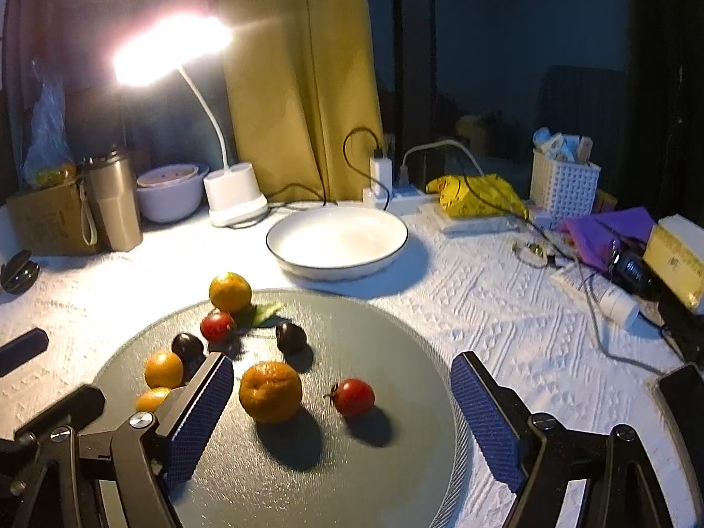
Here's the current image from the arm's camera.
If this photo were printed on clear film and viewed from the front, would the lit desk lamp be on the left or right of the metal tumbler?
Right

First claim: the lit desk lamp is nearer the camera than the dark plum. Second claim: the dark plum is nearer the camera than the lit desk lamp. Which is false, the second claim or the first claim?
The first claim

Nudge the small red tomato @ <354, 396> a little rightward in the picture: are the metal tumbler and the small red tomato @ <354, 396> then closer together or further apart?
Further apart

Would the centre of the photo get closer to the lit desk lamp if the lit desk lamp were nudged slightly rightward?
Yes

